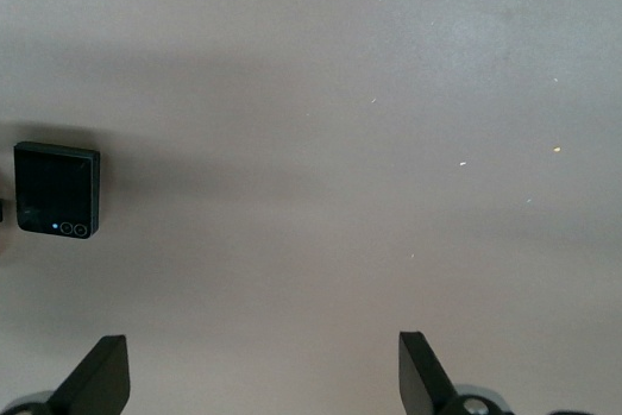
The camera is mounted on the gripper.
In the tool frame, the phone is offset from the fingertips by 7.9 inches left, 0.7 inches up and 10.0 inches forward.
